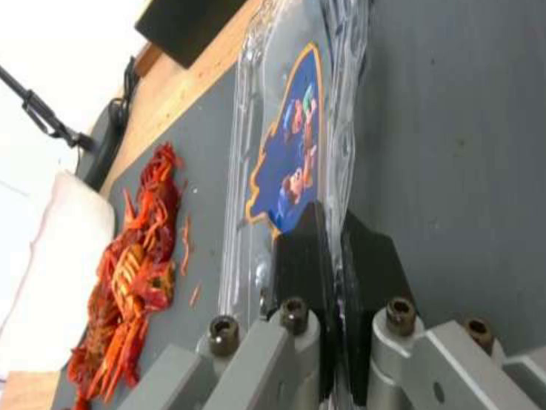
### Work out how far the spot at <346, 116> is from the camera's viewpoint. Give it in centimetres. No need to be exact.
about 15 cm

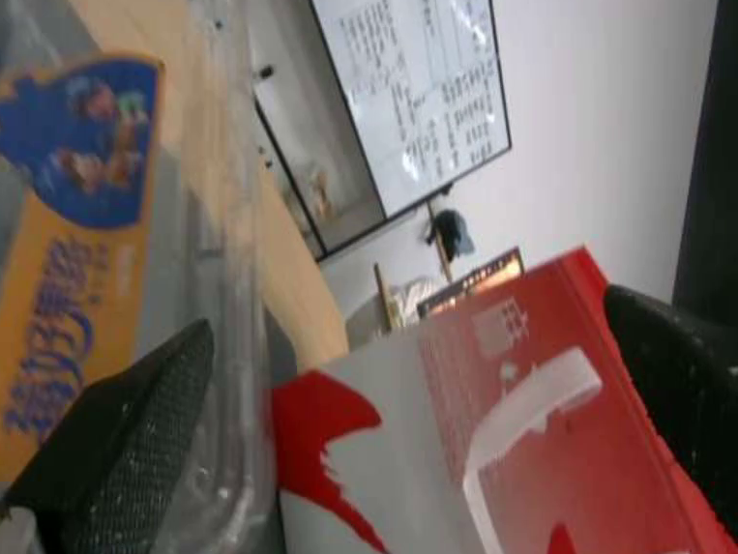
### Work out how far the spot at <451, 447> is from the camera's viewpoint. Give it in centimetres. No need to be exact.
about 34 cm

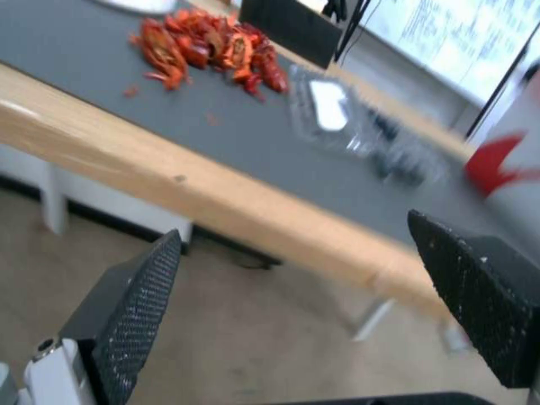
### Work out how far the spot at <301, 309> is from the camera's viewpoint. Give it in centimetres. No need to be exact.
about 121 cm

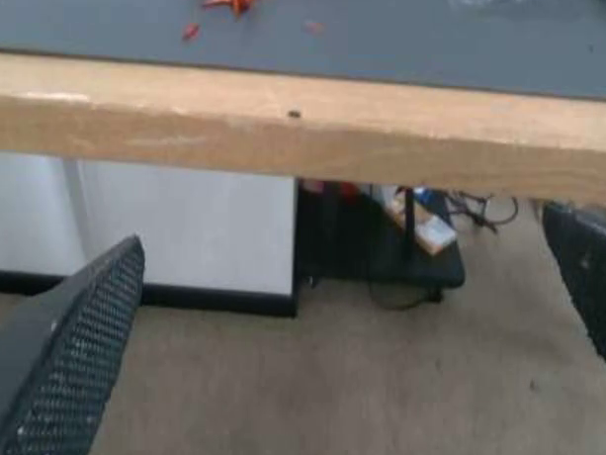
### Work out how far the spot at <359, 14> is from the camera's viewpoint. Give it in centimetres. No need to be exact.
about 30 cm

